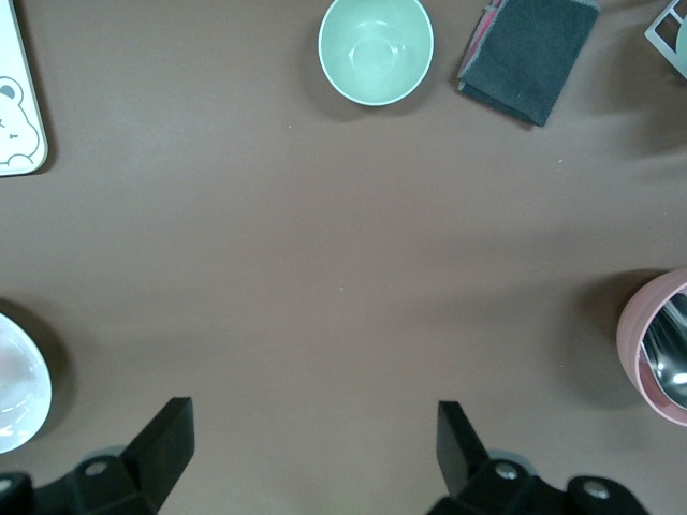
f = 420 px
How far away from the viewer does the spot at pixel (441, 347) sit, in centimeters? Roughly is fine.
About 56 cm from the camera.
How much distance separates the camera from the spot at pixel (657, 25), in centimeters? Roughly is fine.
About 47 cm from the camera.
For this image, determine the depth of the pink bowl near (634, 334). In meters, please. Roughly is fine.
It's roughly 0.48 m from the lens.
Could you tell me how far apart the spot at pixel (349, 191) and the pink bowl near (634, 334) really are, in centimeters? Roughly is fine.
Somewhere around 37 cm.
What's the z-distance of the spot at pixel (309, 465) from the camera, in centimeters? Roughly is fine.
Around 59 cm.
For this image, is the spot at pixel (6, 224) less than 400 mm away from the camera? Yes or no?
No.
